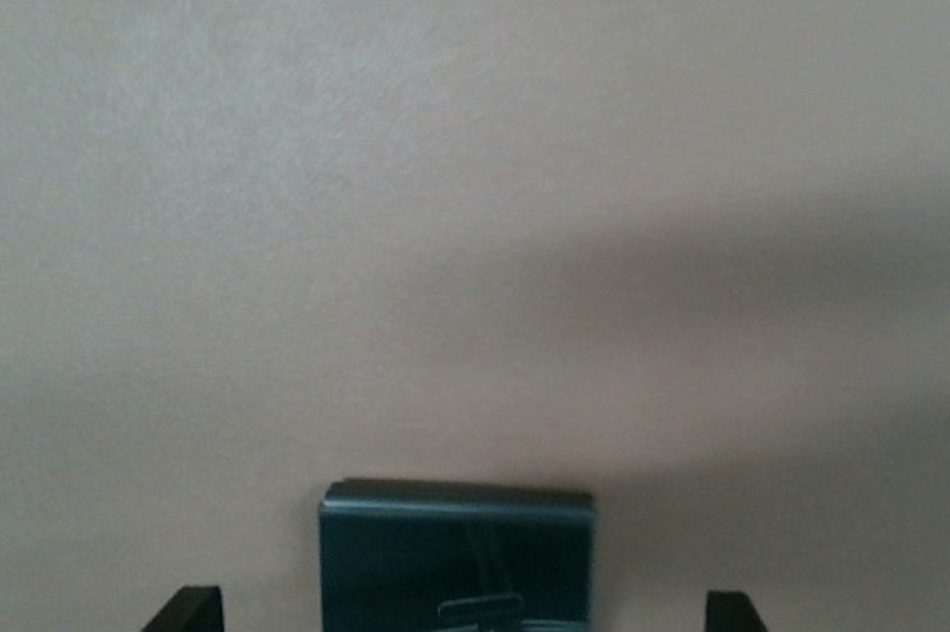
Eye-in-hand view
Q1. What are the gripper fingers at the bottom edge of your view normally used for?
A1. They are used for grasping and holding objects.

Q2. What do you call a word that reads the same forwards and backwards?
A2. A palindrome

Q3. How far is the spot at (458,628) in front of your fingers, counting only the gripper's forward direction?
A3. Roughly 0.051 m.

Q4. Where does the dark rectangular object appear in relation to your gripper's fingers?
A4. The dark rectangular object appears between the gripper's fingers.

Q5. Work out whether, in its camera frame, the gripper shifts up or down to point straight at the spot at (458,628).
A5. In the picture, down.

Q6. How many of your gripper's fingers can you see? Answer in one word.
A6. Two

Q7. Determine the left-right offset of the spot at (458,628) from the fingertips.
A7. My estimate is 0.007 m to the left.

